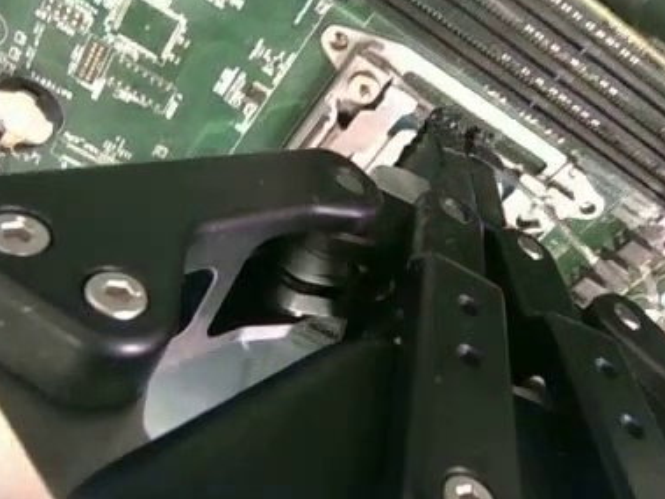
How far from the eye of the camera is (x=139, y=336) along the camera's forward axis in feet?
0.231

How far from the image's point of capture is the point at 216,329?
0.335ft

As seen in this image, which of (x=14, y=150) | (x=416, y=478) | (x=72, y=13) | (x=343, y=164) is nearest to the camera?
(x=416, y=478)

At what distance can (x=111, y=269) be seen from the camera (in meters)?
0.076

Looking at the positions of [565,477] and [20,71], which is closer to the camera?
[565,477]

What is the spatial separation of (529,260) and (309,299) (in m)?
0.039

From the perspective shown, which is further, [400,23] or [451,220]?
[400,23]

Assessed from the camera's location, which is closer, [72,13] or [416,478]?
[416,478]

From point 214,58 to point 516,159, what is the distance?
93 mm

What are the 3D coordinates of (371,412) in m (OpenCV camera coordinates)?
(0.004, 0.018, 0.078)

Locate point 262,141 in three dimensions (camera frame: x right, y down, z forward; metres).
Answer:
(-0.021, -0.034, 0.217)

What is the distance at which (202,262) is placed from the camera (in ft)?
0.296

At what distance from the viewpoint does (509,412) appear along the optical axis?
77mm

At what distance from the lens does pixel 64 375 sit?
0.230 feet

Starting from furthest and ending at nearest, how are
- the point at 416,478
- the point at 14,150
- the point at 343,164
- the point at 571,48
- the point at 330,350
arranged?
the point at 14,150
the point at 571,48
the point at 343,164
the point at 330,350
the point at 416,478

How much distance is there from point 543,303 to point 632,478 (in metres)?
0.038

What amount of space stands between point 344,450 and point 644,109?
6.05 inches

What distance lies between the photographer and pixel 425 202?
118 mm

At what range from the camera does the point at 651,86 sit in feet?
0.593

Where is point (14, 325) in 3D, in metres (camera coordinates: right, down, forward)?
(-0.030, 0.007, 0.069)

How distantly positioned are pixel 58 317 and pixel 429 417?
0.121 ft

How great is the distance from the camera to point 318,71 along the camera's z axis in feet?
0.648

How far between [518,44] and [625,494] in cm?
13.5
